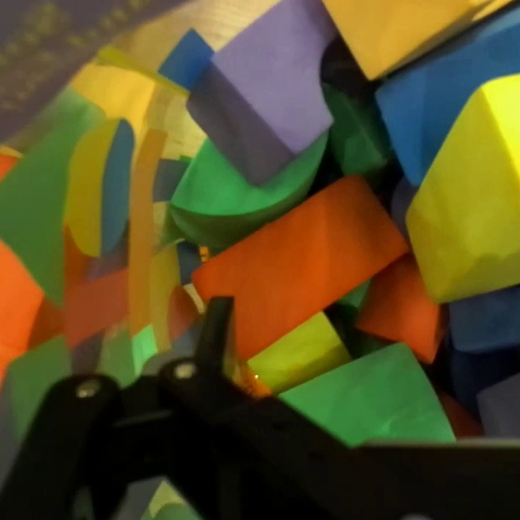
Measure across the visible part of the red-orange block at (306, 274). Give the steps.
Actual span: about 3.6 cm
Edge pixels: (273, 222), (326, 306)
Span in pixels = sqrt((326 - 273)^2 + (306 - 222)^2) = 99 px
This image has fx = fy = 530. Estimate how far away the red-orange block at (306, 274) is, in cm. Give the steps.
Depth = focal length * actual span / span in pixels = 530 * 3.6 / 99 = 19.3 cm
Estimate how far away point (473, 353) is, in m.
0.201
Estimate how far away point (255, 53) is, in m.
0.168
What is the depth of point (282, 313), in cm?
19.2
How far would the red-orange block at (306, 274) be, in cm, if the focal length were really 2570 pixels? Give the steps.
Depth = focal length * actual span / span in pixels = 2570 * 3.6 / 99 = 93.5 cm
